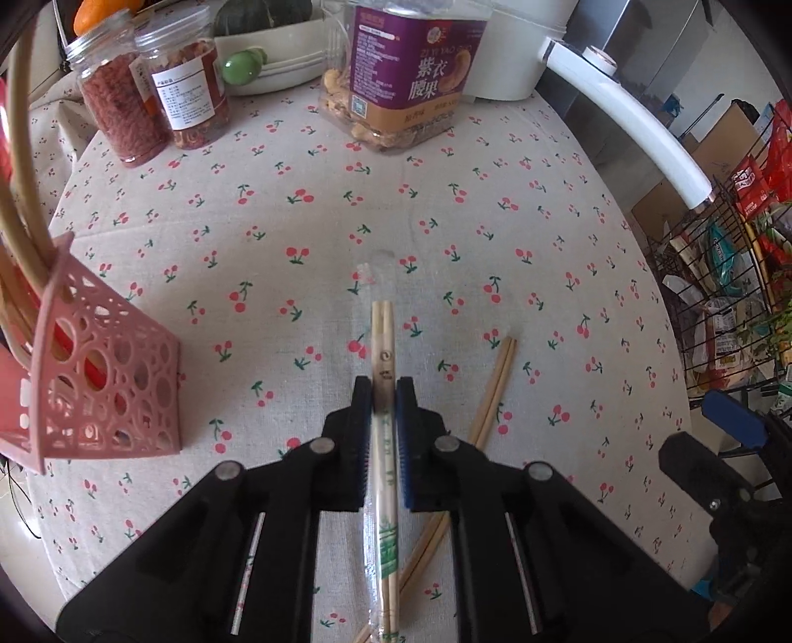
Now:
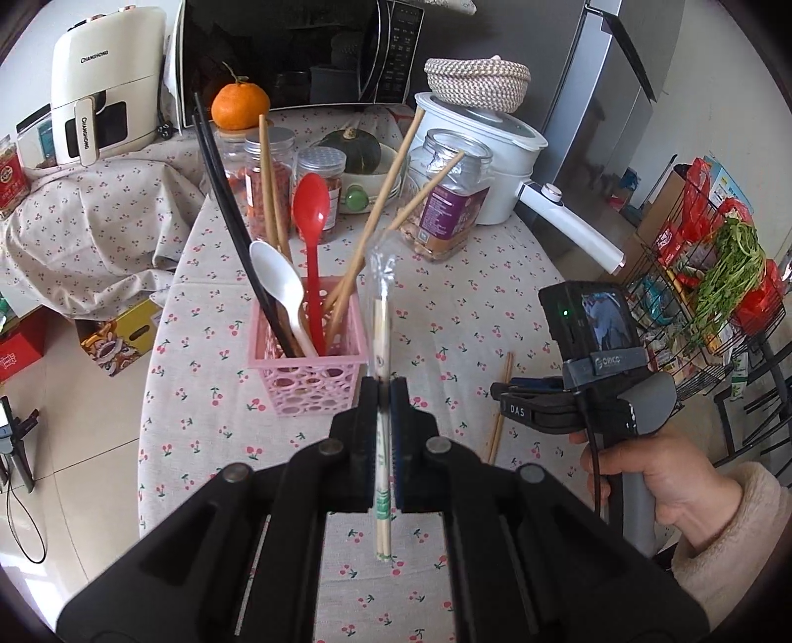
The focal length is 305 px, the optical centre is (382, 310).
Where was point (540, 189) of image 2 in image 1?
[581, 52]
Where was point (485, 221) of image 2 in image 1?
[488, 93]
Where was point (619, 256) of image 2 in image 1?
[706, 183]
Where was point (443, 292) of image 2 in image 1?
[395, 205]
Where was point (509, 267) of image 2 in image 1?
[529, 167]
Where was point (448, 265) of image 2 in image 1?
[413, 157]
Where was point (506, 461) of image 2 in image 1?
hidden
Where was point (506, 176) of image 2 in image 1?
[520, 21]
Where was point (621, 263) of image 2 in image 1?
[709, 194]
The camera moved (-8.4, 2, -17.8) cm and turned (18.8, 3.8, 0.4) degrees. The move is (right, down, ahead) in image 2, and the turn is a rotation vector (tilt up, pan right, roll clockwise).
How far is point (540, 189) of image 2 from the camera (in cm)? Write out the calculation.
In image 1: (581, 52)
Lens distortion: too large to triangulate
Depth ≈ 41.7 cm
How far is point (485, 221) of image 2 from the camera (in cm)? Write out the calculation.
In image 1: (488, 93)
Lens distortion: too large to triangulate
Depth ≈ 47.7 cm
